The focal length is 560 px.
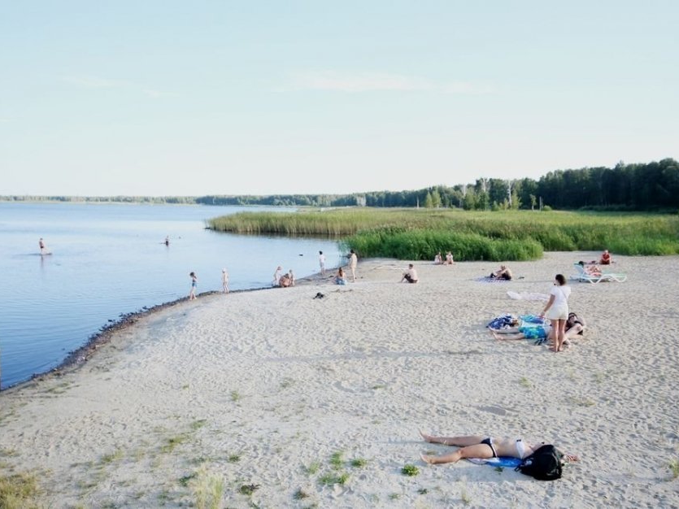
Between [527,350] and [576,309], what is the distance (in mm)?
5116

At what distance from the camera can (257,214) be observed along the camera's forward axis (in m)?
75.2

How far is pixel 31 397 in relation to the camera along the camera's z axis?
10991 millimetres

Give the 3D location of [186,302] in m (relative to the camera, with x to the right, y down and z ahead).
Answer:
(-6.08, 1.93, 22.54)

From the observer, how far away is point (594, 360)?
11161 mm

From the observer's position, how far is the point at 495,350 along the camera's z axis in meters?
12.2

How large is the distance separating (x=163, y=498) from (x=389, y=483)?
2.59 m

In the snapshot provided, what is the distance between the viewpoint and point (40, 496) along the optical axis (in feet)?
21.9

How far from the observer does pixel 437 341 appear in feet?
42.8

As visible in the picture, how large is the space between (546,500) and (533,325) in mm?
7509

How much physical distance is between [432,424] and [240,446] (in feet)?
9.14

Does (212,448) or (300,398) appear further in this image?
(300,398)

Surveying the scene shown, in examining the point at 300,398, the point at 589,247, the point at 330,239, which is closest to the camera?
the point at 300,398

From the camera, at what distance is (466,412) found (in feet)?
28.5

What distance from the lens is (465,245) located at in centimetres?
3276

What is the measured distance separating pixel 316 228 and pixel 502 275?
42.8m

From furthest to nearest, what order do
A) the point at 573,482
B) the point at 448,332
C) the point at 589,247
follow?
1. the point at 589,247
2. the point at 448,332
3. the point at 573,482

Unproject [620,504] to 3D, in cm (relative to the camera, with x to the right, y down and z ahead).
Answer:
(298, 266, 589)

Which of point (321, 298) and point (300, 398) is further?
point (321, 298)

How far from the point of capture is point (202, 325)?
16.3 m

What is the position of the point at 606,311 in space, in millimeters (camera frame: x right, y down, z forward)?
(7596, 1611, 15803)

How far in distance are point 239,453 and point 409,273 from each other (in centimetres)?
1610

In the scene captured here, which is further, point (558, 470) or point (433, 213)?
point (433, 213)
